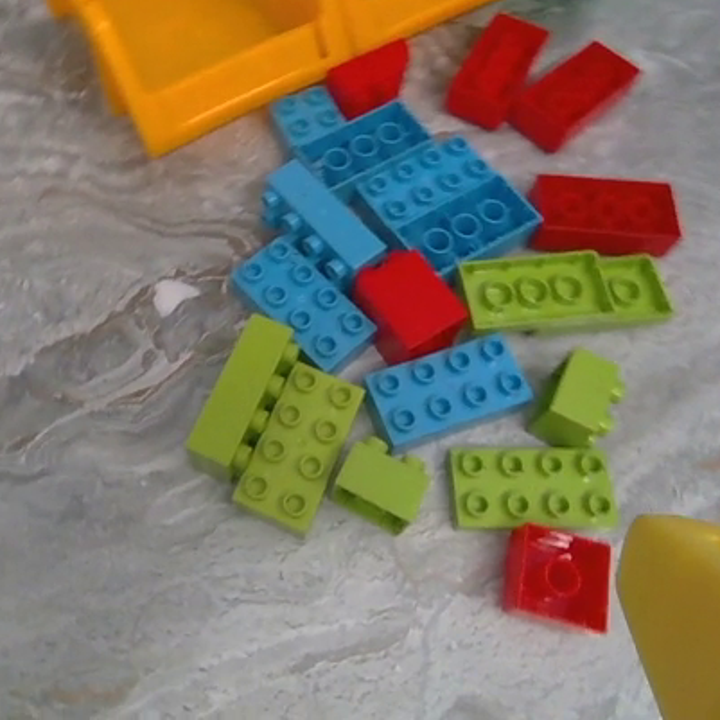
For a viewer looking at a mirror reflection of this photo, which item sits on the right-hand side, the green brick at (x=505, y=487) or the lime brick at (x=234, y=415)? The lime brick
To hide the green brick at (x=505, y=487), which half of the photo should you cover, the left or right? Right
